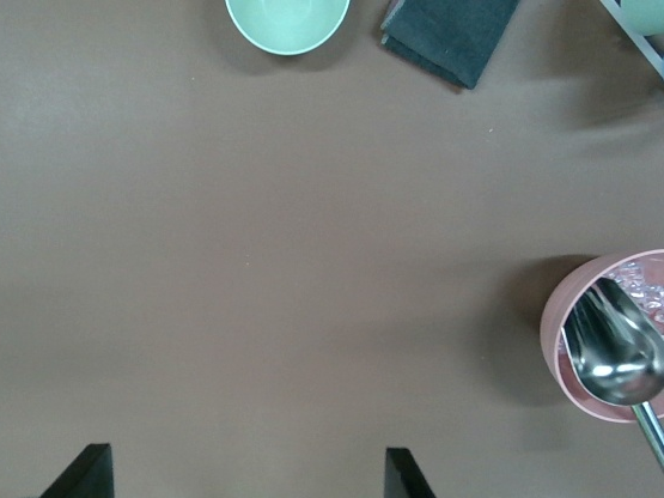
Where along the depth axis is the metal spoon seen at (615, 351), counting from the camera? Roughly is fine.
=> I'd say 51 centimetres.
